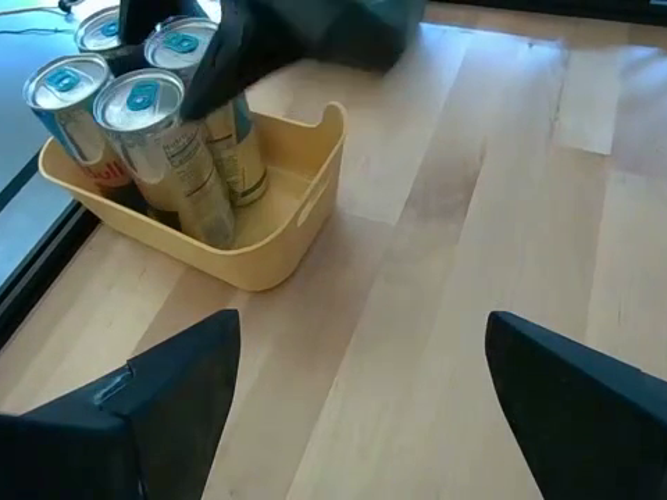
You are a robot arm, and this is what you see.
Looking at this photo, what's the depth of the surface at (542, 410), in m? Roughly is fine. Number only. 0.08
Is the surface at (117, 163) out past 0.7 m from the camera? No.
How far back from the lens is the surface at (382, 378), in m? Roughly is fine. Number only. 0.29
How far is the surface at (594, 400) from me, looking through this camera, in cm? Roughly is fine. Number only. 7
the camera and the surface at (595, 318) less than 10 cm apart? No.
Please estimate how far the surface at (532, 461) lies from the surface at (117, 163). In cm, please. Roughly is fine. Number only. 29
